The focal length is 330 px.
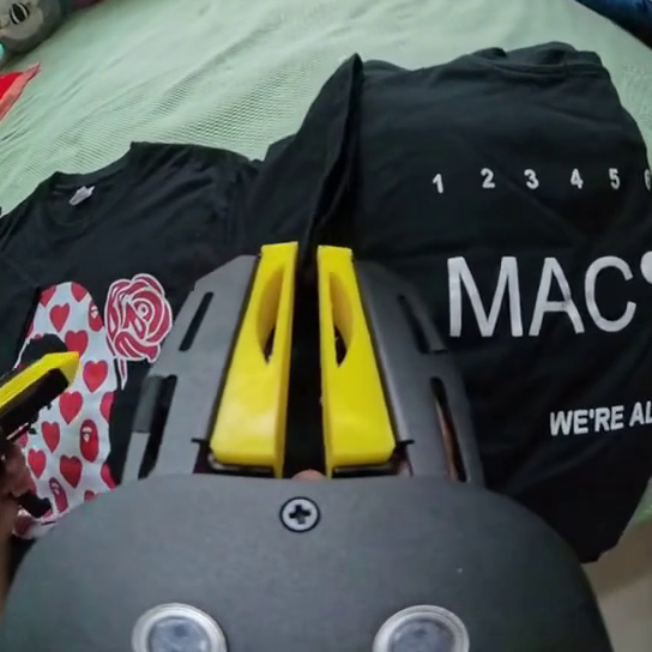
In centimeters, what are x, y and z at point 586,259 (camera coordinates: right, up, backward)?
(13.1, 2.7, -13.6)

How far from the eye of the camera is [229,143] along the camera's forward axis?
0.35 metres

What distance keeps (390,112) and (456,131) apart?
0.04 meters

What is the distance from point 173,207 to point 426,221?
289 mm

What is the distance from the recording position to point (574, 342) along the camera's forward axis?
13.6cm

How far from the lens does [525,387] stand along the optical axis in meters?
0.14

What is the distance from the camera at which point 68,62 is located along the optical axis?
54.1 cm

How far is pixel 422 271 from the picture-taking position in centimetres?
15.4

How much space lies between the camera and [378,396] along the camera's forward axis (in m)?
0.07

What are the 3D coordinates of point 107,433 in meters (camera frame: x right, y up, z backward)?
(-0.202, -0.109, -0.272)

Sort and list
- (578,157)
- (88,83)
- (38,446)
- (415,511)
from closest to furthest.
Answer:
1. (415,511)
2. (578,157)
3. (38,446)
4. (88,83)

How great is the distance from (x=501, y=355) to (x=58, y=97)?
0.92 m

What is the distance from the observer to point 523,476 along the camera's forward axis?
136mm

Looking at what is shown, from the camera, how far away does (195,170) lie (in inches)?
13.27

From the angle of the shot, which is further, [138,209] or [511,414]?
[138,209]

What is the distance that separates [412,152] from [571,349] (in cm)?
13.1

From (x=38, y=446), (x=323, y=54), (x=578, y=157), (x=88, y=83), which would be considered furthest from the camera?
(x=88, y=83)

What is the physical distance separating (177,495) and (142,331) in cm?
29.4

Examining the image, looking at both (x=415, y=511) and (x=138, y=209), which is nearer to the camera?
(x=415, y=511)

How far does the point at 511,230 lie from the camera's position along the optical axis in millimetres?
145

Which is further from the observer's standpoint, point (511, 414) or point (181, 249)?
point (181, 249)

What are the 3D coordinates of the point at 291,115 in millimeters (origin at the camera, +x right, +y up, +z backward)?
(-40, 248, -345)

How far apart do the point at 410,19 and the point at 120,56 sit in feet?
2.04
